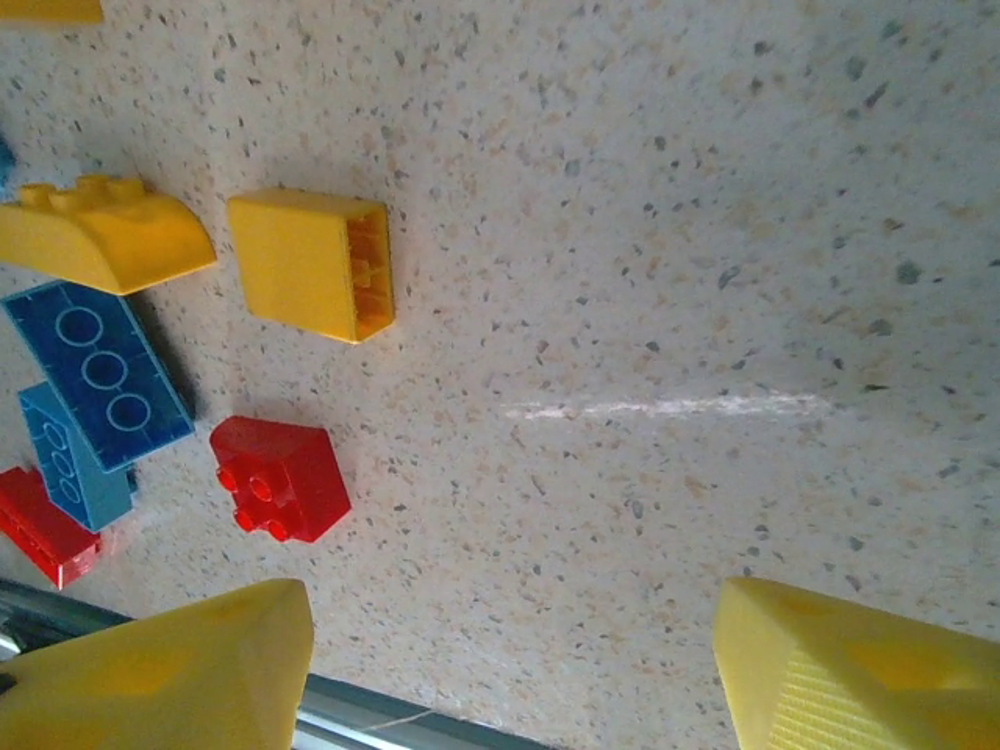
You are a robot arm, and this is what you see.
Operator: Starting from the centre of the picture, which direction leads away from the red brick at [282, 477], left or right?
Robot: Right
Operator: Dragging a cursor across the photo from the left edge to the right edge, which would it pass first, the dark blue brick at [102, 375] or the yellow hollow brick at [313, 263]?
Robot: The dark blue brick
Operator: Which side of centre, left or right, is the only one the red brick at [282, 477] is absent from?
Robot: Right
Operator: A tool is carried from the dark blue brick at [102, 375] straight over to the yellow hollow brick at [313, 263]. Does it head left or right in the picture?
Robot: Right
